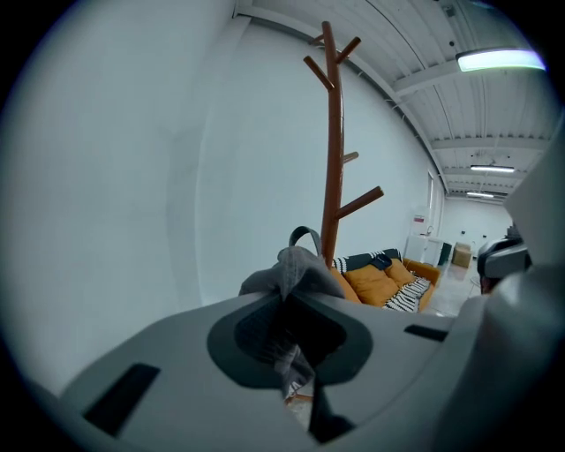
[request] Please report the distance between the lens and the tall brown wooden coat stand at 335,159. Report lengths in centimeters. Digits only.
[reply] 22.6
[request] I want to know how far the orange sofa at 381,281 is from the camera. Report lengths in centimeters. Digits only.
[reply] 92.9
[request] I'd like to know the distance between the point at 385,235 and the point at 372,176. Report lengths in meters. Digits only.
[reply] 0.685
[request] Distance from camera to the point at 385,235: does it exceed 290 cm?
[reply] No.
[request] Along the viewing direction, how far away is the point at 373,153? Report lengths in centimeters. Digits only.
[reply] 105.2
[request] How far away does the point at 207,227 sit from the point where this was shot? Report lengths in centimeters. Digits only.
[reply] 63.9
